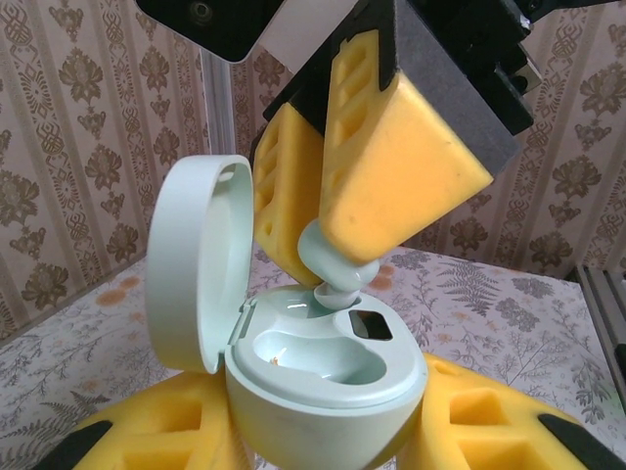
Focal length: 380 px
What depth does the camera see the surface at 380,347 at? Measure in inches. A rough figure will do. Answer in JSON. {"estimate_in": 3}
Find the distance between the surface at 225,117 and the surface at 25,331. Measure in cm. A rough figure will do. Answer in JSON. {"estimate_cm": 52}
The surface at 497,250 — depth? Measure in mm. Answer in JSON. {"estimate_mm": 714}
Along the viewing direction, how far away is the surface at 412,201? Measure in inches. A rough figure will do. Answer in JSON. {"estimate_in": 3}
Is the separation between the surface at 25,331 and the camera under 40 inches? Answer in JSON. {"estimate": true}
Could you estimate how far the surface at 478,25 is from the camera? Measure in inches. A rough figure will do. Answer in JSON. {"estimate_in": 5}
